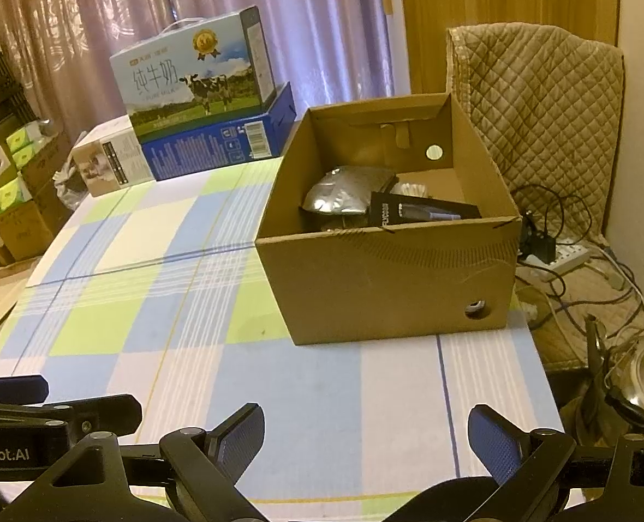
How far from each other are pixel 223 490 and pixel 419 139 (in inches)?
23.43

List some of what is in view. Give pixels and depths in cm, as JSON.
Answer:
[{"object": "silvery pouch", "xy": [347, 190], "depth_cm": 49.1}, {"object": "black carton", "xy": [422, 209], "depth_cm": 43.6}, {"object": "open cardboard box", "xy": [395, 285], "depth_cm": 34.2}, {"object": "quilted chair", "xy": [542, 100], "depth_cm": 74.9}]

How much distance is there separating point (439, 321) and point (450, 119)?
34.1 cm

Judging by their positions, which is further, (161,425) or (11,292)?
(11,292)

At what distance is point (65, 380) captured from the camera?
440 millimetres

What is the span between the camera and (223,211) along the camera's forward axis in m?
0.654

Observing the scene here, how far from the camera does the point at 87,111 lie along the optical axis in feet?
5.613

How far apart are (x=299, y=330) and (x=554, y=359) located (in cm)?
54.7

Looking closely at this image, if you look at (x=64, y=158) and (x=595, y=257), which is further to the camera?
(x=64, y=158)

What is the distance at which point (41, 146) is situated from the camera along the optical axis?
4.532 feet

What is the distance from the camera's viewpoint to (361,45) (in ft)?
4.874

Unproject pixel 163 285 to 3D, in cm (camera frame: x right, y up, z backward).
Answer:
(-22.1, -2.9, -54.1)

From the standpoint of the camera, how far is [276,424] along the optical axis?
34.3cm

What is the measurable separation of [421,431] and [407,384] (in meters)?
0.049

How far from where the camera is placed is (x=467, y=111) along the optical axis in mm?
794

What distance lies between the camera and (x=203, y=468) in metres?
0.073

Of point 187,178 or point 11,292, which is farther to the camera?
point 11,292

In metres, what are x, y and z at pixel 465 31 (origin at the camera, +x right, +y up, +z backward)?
(0.273, 0.478, -0.702)
